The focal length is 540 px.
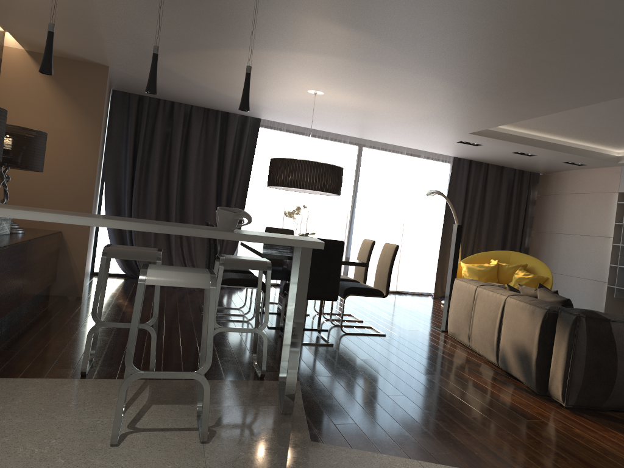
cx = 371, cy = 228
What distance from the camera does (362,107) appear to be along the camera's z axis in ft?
20.7

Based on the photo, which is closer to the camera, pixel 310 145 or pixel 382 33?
pixel 382 33

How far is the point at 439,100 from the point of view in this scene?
218 inches

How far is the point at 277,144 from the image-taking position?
8.40 metres

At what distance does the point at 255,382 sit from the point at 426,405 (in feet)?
3.72

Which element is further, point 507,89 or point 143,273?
point 507,89

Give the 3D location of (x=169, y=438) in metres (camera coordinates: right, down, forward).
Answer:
(-0.96, 1.00, 2.56)

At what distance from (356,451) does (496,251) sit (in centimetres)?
625

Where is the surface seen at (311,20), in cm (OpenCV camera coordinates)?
(-41, -145, 374)

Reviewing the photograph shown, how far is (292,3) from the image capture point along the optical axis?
3490mm

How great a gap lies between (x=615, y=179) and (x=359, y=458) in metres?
7.13

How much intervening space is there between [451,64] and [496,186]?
5924 millimetres

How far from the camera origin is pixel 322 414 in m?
3.12

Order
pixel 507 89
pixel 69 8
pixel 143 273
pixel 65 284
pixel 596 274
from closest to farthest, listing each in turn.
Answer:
pixel 143 273
pixel 69 8
pixel 507 89
pixel 65 284
pixel 596 274

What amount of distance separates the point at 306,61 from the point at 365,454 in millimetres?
3370

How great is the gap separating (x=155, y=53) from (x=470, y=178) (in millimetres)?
7502

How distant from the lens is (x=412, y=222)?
9526 mm

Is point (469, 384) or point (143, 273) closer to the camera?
point (143, 273)

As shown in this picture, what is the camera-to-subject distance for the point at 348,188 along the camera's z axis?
898 cm

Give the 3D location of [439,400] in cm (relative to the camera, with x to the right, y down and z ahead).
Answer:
(47, 117, 365)

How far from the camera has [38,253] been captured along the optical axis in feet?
15.5

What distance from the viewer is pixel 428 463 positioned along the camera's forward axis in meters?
2.62

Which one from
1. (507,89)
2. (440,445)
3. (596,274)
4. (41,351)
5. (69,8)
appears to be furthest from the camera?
(596,274)
